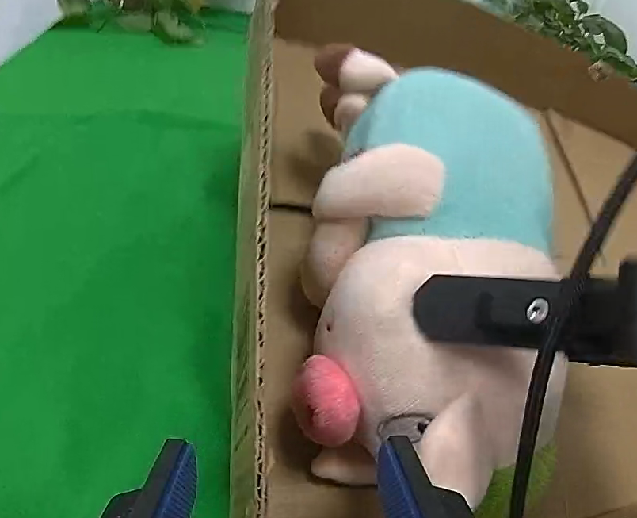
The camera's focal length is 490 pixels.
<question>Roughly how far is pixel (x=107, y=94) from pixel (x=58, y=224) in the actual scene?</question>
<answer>9.3 inches</answer>
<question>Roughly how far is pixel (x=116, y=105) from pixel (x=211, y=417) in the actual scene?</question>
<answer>14.0 inches</answer>
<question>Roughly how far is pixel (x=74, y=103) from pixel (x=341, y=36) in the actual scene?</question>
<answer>11.4 inches</answer>
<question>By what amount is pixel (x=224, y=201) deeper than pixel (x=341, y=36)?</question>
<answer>2.4 inches</answer>
